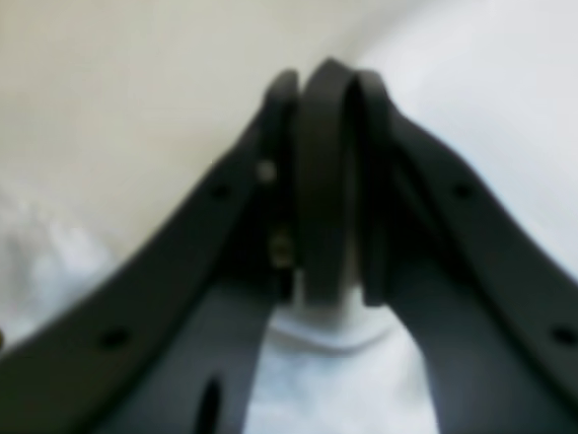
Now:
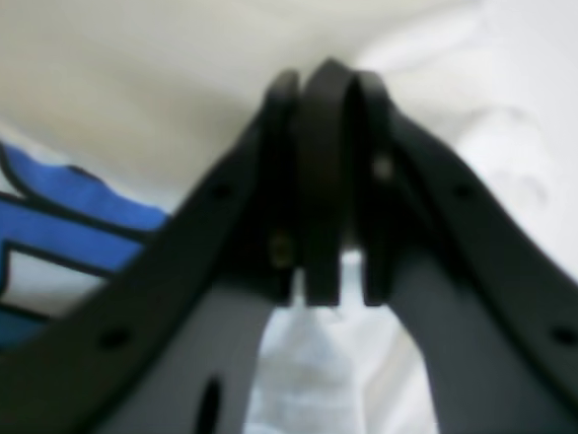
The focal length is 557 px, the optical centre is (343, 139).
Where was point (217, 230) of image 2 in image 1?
on the gripper
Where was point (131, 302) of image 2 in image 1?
on the gripper
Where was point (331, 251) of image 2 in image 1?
on the gripper
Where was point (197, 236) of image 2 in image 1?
on the gripper
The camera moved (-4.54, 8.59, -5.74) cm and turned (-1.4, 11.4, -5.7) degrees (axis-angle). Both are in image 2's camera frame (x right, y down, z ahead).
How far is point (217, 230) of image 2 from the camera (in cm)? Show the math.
Match in image 1: it moves with the camera, so can't triangulate
Depth ≈ 7.6 cm
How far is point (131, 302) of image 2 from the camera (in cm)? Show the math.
Match in image 1: it moves with the camera, so can't triangulate
Depth ≈ 6.3 cm
